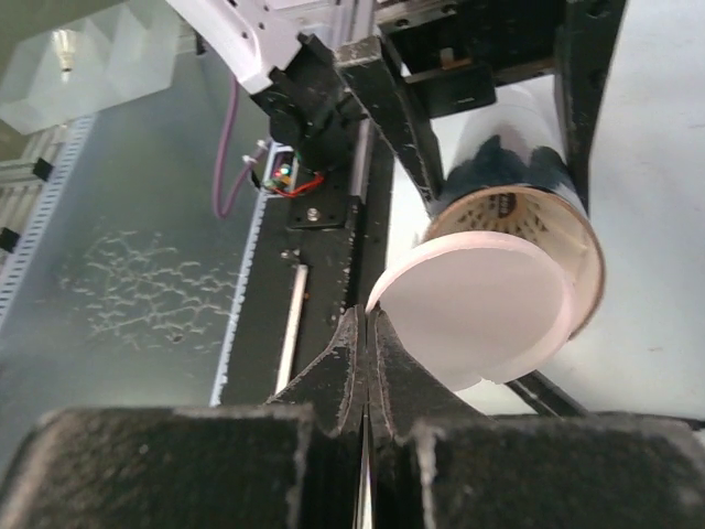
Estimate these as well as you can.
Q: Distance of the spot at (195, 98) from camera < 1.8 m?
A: Yes.
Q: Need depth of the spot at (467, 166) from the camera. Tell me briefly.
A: I'd estimate 0.204 m.
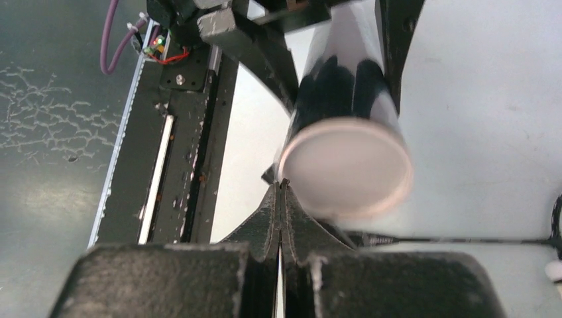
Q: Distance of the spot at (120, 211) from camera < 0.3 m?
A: No.
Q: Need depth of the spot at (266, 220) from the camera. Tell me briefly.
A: I'd estimate 0.096 m.
